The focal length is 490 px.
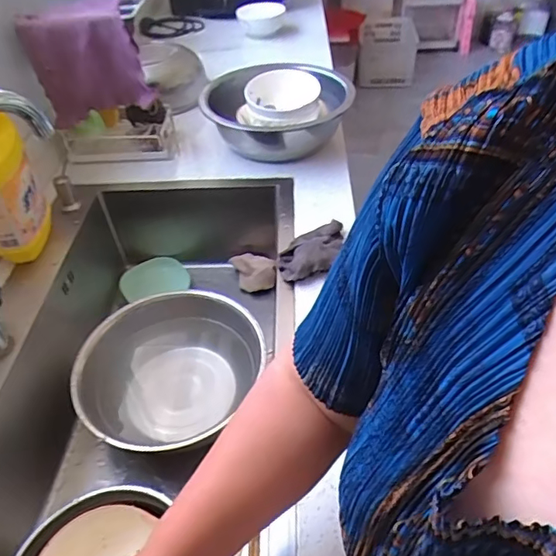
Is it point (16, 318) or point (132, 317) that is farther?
point (132, 317)

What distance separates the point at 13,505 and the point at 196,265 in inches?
21.35

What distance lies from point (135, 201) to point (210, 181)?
6.03 inches

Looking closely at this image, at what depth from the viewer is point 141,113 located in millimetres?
998

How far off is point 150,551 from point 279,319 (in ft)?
1.30

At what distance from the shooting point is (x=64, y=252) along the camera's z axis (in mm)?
892

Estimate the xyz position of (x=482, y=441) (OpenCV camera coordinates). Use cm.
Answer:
(8.7, 7.0, 21.0)

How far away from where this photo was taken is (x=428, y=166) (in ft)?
0.73

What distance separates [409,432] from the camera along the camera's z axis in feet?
0.82

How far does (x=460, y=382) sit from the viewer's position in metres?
0.22

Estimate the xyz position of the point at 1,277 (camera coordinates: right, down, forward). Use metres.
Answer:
(-0.459, -0.001, 0.820)

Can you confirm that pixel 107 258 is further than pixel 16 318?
Yes

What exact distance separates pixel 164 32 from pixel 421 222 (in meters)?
1.95

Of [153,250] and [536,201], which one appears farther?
[153,250]

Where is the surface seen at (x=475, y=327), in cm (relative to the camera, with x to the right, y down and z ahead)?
(8.7, 2.2, 21.8)

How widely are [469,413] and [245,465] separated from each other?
0.715ft

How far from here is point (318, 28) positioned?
2.05 metres

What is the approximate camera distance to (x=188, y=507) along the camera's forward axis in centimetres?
37.7

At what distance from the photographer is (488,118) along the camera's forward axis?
206 millimetres

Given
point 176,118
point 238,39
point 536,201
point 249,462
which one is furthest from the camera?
point 238,39

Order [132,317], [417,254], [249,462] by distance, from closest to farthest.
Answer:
[417,254] → [249,462] → [132,317]

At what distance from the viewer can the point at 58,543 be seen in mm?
566

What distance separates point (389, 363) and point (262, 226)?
0.85 m
